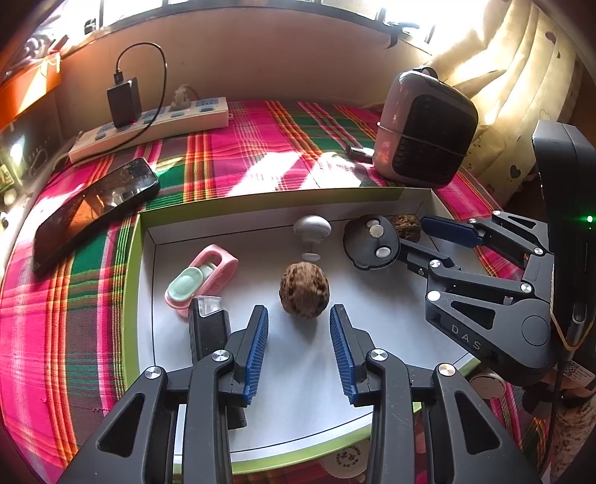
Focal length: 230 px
Facing the same way as the lens, would the small heater at column 425, row 129 be off to your left or right?
A: right
B: left
Answer: A
After mirroring the image left-to-right, which would appear higher, the grey knob at column 312, row 229 or the small heater at column 425, row 129?
A: the grey knob
B: the small heater
Answer: B
If the camera had to dodge the small heater at column 425, row 129, which way should it dodge, left or right?
A: left
B: right
Answer: A
If a robot used the grey knob at column 312, row 229's position as its estimate of where the charger at column 149, row 123 is, which way would that estimate be off in the image, right or left?
A: right
B: left
Answer: A
Should the camera pan left to bring the charger at column 149, row 123 to the centre of the shot?
A: no
B: yes
Answer: B
